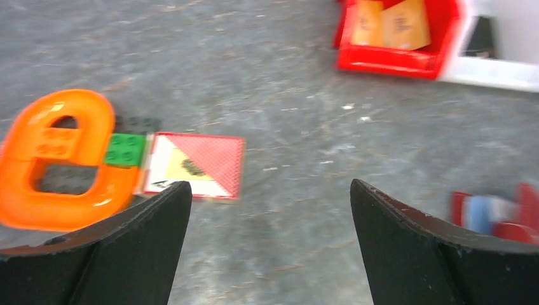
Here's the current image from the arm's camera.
Only counting the approach direction, the studded green brick is forward of the fingertip plane by 3.7 inches.
With respect to the gripper tips, the lateral displacement of the studded green brick is 5.5 inches left.
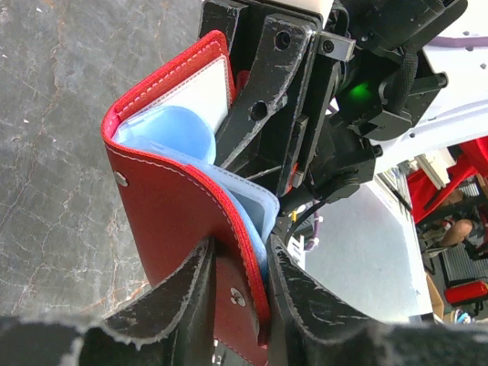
With respect to the gripper tips, the lateral displacement of the red cover @ (180, 210) is 0.8 inches left.
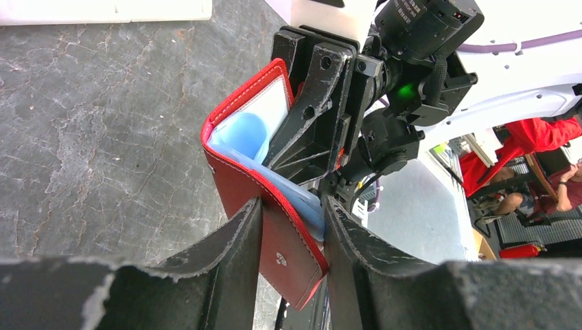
With respect to the gripper tips, the lateral displacement of the card holder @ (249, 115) is 1.0 inches left.
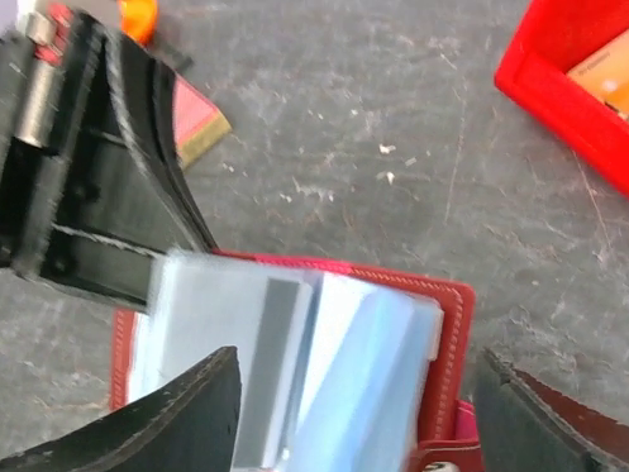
With respect to the gripper tips, the lateral displacement of the red cover @ (448, 416) is 1.3 inches right.
